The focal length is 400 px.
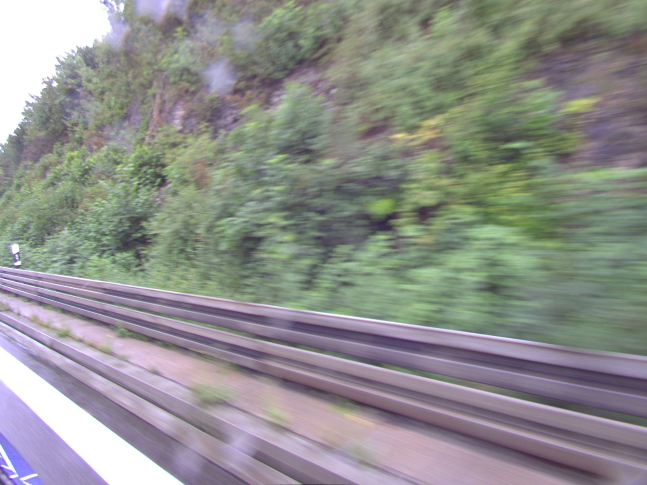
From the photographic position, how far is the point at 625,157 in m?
5.28

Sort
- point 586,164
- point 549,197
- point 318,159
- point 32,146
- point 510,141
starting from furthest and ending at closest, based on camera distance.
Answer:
point 32,146 > point 318,159 > point 510,141 > point 586,164 > point 549,197

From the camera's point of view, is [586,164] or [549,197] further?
[586,164]

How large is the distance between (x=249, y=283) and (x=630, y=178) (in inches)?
206

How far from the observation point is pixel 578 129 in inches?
217

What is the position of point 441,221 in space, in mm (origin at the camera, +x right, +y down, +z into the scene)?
(1482, -254, 5097)

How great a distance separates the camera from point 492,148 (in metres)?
5.58

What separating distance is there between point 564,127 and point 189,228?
723cm

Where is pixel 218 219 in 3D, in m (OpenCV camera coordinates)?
(-1.98, -0.42, 7.53)

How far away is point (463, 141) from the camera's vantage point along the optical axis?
5662 mm

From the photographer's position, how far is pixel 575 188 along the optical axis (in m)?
4.76

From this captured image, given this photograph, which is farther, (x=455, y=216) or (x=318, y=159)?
(x=318, y=159)

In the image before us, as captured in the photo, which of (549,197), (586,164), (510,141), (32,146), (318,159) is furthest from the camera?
(32,146)

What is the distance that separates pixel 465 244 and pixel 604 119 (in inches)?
99.0

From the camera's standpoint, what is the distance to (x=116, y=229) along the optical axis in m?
10.5

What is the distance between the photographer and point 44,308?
858 centimetres

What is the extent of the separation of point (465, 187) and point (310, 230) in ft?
7.62

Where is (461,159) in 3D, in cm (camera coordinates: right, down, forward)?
(197, -115, 580)

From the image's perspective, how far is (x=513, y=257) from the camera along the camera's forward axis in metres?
4.02

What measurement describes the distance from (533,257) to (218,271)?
5.62 meters

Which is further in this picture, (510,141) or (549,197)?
(510,141)

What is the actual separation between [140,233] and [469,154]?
9.09 meters

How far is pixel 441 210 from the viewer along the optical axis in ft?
19.3
